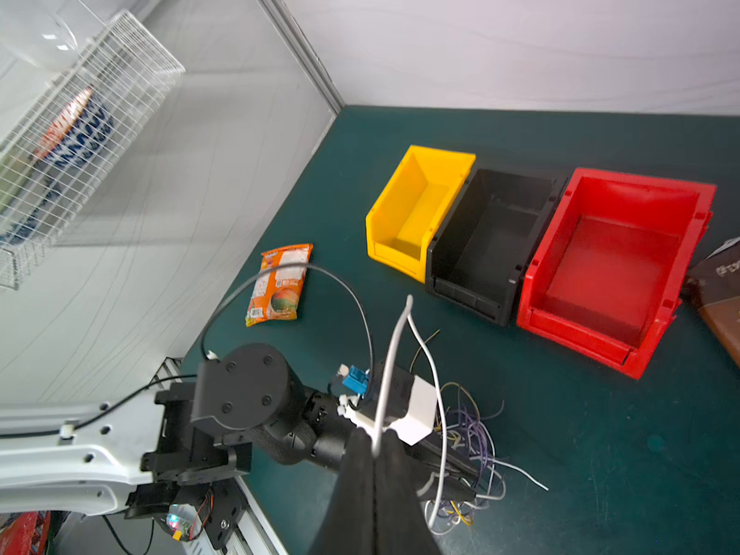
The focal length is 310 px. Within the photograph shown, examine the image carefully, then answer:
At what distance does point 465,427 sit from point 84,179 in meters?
0.593

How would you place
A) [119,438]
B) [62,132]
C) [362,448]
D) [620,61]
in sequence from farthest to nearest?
[620,61] > [62,132] > [119,438] > [362,448]

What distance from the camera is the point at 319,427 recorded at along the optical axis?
0.837 feet

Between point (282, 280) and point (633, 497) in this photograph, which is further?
point (282, 280)

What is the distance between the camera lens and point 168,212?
63.7cm

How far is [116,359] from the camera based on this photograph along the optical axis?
65.5 cm

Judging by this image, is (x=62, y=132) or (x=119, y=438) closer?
(x=119, y=438)

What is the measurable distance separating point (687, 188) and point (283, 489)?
1.958 ft

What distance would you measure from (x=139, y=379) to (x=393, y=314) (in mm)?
614

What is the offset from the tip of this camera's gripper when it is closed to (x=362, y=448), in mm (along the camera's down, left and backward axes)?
(-6, 2, 13)

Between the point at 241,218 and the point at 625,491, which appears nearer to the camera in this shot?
the point at 625,491

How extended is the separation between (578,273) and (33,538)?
3.444 ft

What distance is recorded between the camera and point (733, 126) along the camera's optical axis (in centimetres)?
38.9

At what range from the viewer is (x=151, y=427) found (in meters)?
0.261

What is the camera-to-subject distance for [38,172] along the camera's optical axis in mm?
395

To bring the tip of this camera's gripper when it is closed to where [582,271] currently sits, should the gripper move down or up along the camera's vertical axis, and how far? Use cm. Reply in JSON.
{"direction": "up", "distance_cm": 5.5}

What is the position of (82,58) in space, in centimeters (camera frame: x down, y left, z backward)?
(-27.2, 38.5, -40.8)

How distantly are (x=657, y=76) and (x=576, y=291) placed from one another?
12.05 inches

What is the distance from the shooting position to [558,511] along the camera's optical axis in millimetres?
316

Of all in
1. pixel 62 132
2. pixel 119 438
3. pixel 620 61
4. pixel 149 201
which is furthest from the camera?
pixel 149 201

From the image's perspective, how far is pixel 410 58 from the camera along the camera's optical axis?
623mm

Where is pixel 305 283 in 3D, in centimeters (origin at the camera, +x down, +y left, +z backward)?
(1.1, 12.5, -61.6)

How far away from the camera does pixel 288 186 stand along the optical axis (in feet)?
2.653

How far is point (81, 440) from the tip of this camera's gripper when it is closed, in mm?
293

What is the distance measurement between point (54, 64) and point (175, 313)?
17.87 inches

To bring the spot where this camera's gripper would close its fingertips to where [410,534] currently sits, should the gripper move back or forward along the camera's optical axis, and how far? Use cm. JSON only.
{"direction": "back", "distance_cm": 3.7}

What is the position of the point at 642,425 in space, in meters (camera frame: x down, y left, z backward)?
(0.138, -0.271, -0.314)
